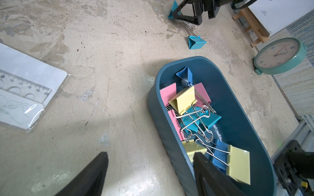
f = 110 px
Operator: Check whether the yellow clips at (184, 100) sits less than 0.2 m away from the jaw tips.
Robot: Yes.
